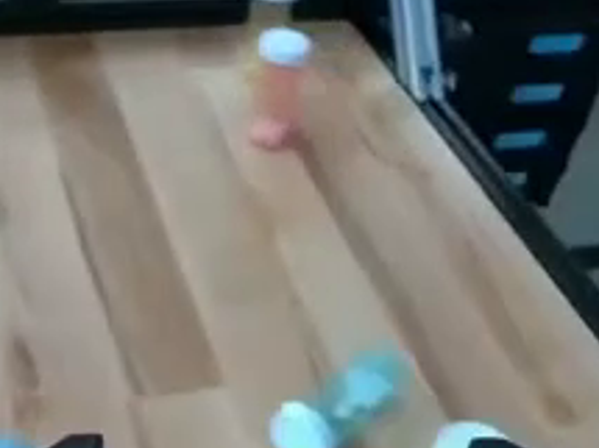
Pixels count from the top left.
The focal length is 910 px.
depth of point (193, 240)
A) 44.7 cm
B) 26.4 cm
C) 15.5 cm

A) 44.7 cm

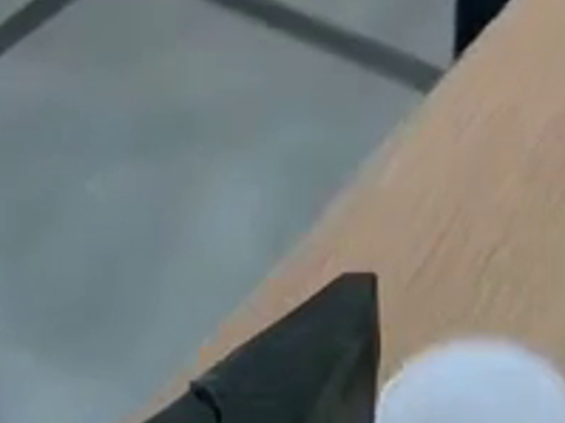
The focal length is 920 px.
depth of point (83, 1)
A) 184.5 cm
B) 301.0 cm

A) 184.5 cm

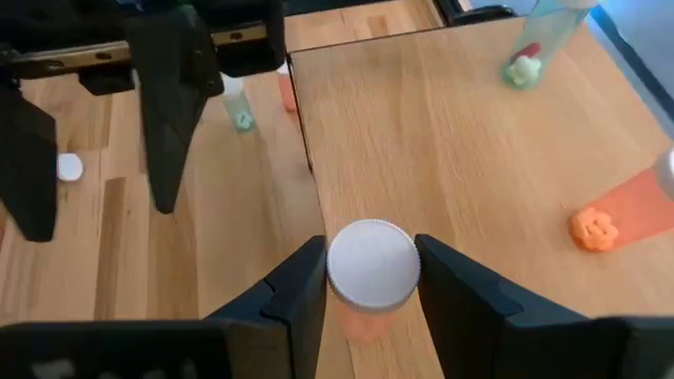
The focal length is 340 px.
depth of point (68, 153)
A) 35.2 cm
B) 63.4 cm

A) 35.2 cm

